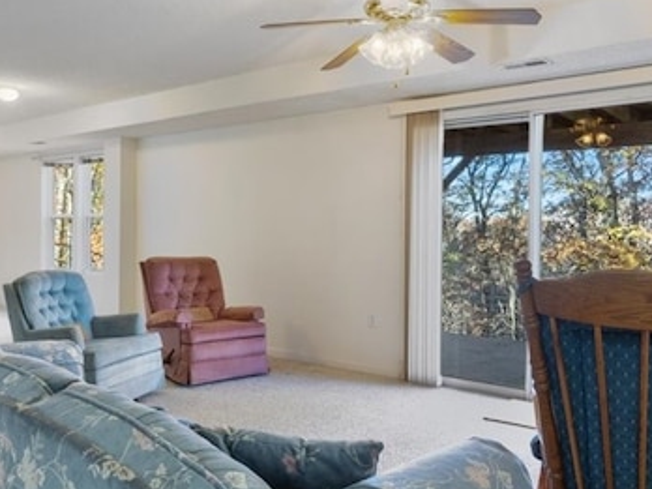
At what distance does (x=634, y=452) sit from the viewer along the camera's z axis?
1.60m

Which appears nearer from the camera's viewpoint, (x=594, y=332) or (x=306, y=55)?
(x=594, y=332)

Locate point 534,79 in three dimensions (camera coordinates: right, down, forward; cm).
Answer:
(142, -112, 451)

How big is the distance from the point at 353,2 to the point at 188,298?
9.58 feet

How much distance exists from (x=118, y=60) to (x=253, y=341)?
2484mm

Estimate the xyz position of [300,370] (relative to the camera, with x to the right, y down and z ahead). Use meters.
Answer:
(-0.23, 1.11, 5.61)

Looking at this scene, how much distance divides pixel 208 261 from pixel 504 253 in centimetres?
254

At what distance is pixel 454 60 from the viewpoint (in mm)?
3603

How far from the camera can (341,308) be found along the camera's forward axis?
5.81 meters

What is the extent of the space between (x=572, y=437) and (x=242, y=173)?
526 centimetres

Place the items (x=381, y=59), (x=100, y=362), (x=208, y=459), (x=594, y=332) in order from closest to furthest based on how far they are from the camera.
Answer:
(x=208, y=459) < (x=594, y=332) < (x=381, y=59) < (x=100, y=362)

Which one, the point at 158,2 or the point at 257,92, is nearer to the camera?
the point at 158,2

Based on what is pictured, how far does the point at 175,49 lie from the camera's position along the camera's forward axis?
185 inches

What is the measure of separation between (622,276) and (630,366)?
0.75 ft

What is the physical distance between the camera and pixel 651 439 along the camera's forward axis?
1.59 meters

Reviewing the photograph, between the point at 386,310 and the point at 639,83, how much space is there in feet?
8.24

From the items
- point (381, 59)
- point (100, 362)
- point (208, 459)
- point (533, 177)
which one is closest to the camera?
point (208, 459)

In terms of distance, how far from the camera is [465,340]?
5256 mm

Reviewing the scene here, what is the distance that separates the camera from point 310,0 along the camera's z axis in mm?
3724

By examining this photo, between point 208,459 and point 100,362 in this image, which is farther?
point 100,362

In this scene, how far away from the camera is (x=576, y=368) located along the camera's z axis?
1.64m

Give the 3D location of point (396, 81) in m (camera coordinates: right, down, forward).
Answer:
(0.50, -1.16, 4.66)

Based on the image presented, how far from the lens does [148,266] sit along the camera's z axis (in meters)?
5.34
